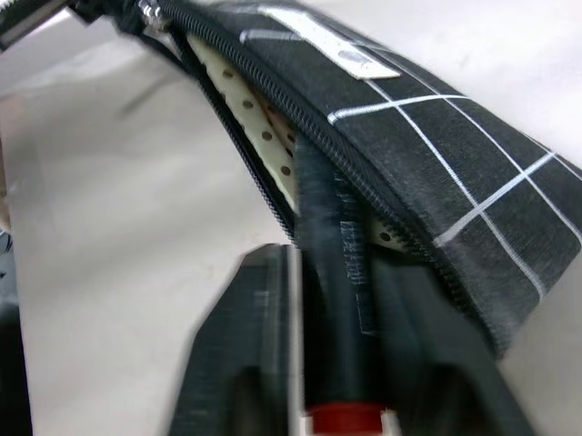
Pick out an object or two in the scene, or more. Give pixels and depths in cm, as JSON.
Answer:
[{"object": "red marker", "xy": [338, 300], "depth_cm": 7.6}]

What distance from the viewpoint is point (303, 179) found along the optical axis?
0.102 meters

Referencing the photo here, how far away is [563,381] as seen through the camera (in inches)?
5.14

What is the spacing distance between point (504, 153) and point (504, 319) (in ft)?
0.219

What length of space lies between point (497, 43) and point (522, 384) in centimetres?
18.2

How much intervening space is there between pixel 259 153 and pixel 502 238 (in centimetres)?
7.7

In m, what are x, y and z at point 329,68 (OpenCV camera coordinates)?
(0.015, -0.049, 0.120)

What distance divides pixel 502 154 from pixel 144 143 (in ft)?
0.683

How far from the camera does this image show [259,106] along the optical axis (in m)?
0.120

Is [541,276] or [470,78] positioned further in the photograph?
[470,78]

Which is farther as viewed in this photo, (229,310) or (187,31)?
(187,31)

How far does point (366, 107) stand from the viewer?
0.112m

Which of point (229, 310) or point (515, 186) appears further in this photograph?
point (515, 186)

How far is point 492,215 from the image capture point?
10.1 cm

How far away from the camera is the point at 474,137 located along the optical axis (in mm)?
119

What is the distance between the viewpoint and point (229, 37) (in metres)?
0.117

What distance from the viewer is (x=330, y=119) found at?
0.098 metres

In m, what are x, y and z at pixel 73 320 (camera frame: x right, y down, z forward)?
(-0.116, 0.057, 0.196)
